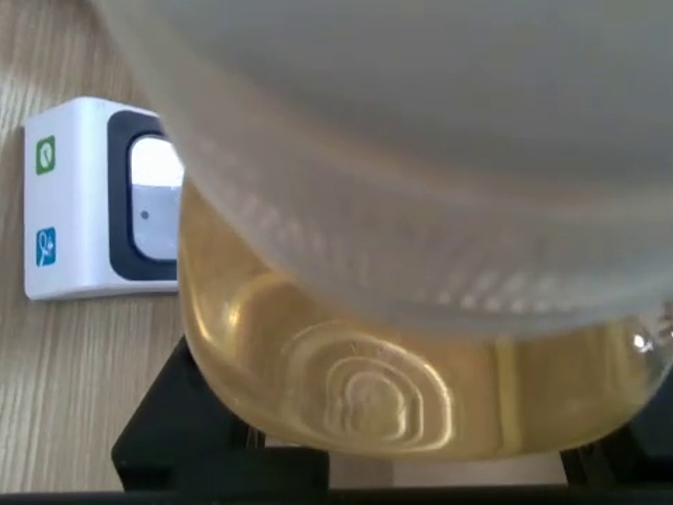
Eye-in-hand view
Find the depth of the scanner at (97, 197).
=> About 21.5 cm
How far off is point (132, 121) from whoever took this picture?
=> About 23.0 cm
From the camera, how far is point (164, 277)?
=> About 23.2 cm
